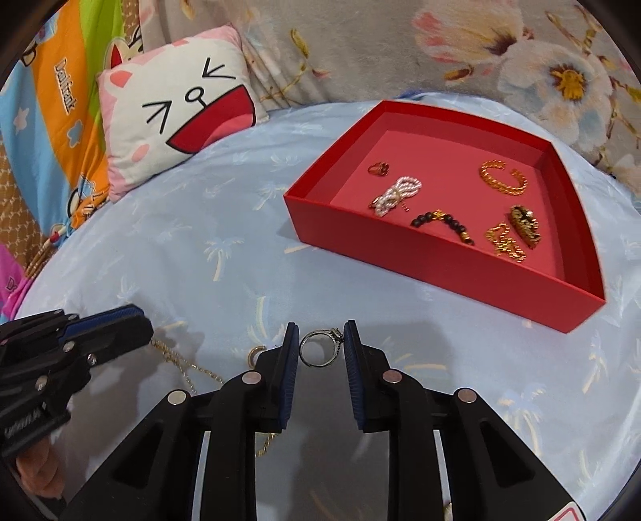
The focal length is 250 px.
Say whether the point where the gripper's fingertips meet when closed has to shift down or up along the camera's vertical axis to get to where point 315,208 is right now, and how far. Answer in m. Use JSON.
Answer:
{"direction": "up", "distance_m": 0.077}

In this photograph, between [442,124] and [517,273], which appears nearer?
[517,273]

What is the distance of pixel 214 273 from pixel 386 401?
0.170m

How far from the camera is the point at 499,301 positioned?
135mm

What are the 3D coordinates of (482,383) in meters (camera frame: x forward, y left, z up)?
(0.112, -0.095, -0.067)

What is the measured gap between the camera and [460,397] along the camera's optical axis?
0.063 m

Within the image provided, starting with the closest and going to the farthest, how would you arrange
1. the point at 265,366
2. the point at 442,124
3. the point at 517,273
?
the point at 265,366, the point at 517,273, the point at 442,124

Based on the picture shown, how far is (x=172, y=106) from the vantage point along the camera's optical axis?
1.052 ft

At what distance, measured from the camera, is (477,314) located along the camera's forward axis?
142 mm

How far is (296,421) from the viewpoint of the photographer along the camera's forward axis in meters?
0.115

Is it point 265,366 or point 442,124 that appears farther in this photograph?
point 442,124

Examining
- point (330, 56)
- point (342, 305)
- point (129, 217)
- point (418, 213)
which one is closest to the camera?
point (342, 305)

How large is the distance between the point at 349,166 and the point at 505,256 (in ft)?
0.575

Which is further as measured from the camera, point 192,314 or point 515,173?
point 515,173

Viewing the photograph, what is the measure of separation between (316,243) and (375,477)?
6.55 inches

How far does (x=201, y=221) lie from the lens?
0.814ft

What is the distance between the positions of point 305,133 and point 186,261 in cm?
27.0

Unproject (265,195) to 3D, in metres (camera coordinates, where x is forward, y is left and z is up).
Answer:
(0.263, 0.062, 0.082)

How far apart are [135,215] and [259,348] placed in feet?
1.054

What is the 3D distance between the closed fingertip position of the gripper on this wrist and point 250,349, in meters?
0.052

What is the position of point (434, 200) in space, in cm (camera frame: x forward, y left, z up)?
(21.2, -10.7, 6.5)

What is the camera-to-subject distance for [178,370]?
0.457 feet

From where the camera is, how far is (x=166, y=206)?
29.1cm

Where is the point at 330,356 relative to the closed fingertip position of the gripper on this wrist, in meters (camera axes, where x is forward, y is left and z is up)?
(0.011, -0.004, -0.015)

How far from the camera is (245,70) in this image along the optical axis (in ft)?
1.299

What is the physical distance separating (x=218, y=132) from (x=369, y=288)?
420mm

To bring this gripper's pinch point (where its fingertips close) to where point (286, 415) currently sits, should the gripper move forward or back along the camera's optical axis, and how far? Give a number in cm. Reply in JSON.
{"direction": "back", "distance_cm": 5.7}
